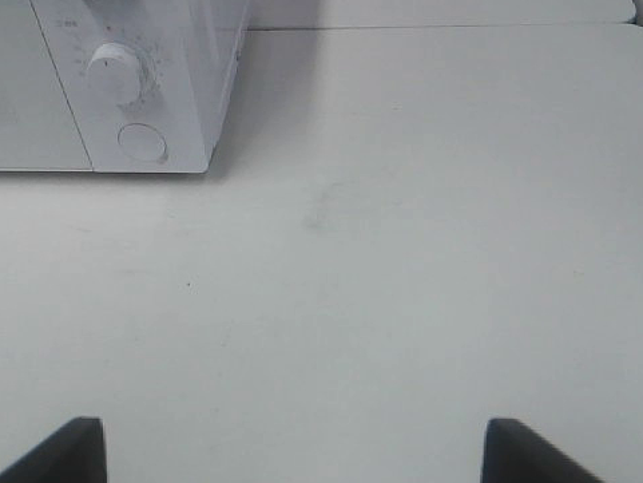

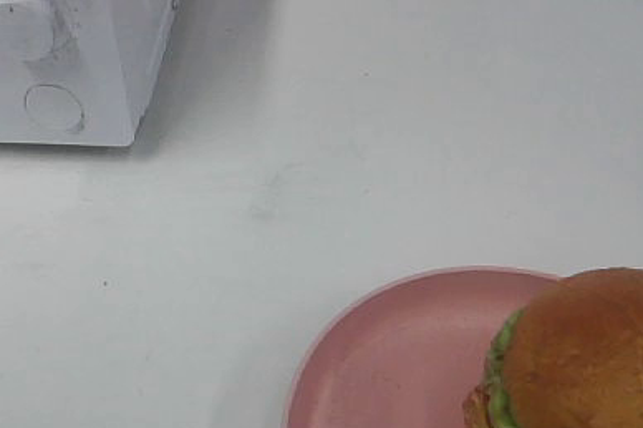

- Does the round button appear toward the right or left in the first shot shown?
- left
